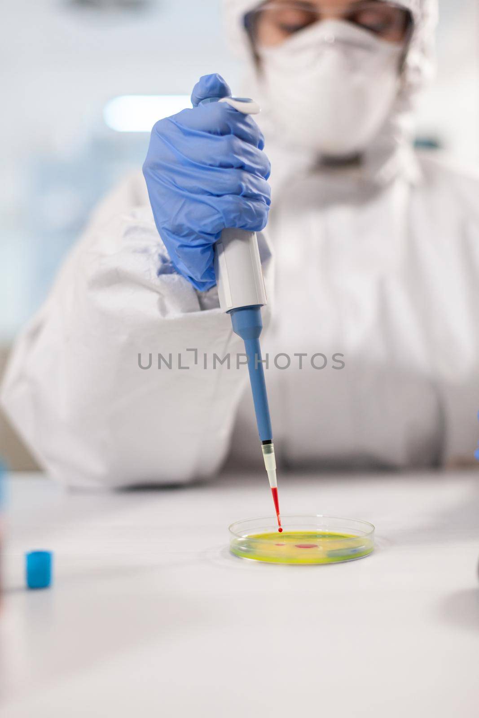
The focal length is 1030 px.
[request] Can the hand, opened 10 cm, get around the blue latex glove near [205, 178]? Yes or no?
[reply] yes
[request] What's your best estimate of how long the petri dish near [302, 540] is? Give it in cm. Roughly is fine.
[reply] around 9 cm
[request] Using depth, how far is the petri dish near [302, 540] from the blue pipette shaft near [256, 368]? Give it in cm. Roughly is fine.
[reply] around 11 cm
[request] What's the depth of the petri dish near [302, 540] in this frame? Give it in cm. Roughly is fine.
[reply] around 63 cm
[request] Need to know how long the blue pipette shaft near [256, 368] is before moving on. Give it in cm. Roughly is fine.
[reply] around 8 cm
